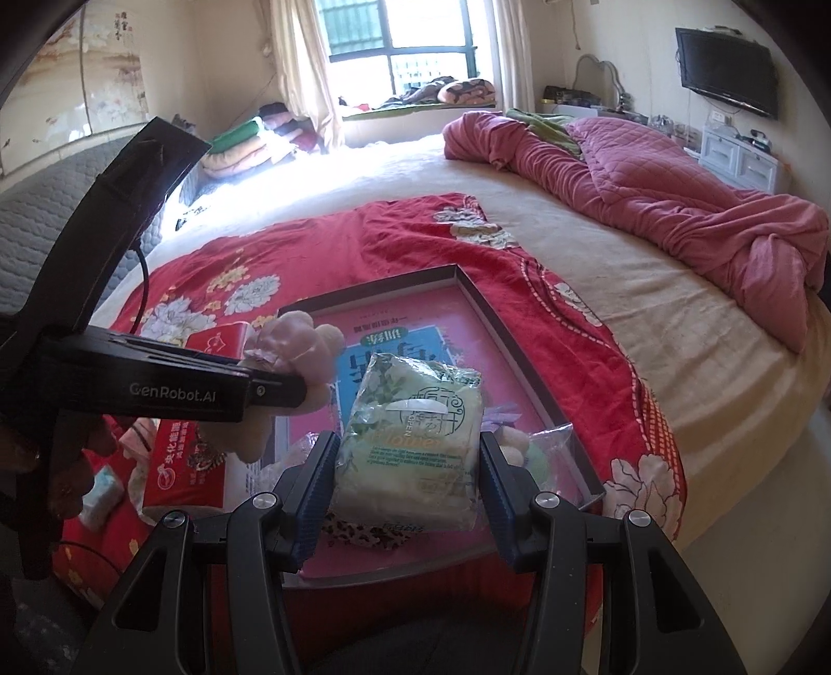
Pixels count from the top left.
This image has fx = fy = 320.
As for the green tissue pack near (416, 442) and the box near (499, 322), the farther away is the box.
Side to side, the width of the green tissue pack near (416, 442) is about 49 mm.
